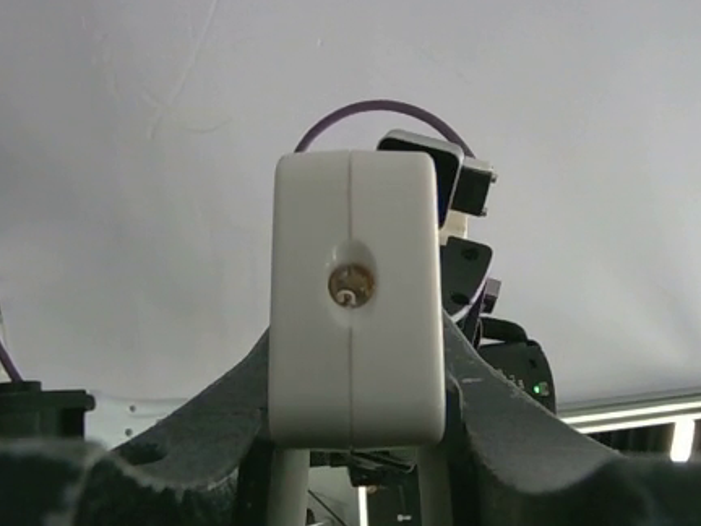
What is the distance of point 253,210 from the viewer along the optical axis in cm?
78.0

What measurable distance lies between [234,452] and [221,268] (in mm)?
739

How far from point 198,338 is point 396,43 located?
40.6cm

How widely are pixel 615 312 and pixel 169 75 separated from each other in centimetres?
62.4

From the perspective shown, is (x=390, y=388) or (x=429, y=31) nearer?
(x=390, y=388)

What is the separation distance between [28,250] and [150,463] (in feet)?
2.502

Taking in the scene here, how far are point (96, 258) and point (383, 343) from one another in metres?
0.751

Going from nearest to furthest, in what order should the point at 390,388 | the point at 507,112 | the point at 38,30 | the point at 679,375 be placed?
the point at 390,388 < the point at 38,30 < the point at 507,112 < the point at 679,375

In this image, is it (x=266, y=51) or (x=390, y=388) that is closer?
(x=390, y=388)

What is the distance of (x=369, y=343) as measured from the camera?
7.7 cm

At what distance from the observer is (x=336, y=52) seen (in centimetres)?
72.6

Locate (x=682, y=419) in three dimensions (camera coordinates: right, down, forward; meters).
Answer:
(0.458, 0.215, 0.957)

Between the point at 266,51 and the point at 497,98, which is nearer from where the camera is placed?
the point at 266,51

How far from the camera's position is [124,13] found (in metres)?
0.681

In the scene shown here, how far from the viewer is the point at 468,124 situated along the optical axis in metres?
0.779

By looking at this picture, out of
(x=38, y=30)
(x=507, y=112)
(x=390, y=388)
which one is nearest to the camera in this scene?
(x=390, y=388)

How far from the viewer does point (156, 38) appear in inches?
27.32

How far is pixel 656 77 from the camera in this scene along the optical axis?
2.591 ft

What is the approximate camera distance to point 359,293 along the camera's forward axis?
8.0cm

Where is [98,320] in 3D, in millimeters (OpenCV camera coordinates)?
(-284, 64, 803)

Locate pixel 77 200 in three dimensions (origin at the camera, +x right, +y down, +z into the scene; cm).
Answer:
(-28.9, -6.7, 74.5)

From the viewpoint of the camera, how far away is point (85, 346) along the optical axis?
0.813 m
